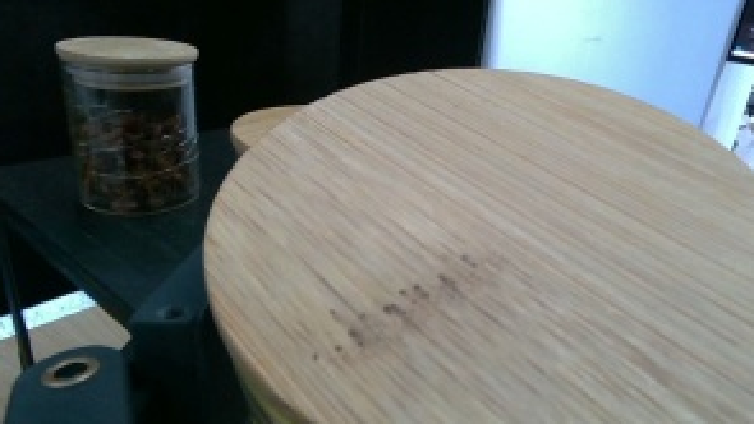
**Question:** Please report the distance between the lens and the jar at [129, 75].
**Answer:** 10.9 inches

**Question:** Sanity check: how long is the jar at [129, 75] really?
**Answer:** 3.8 inches

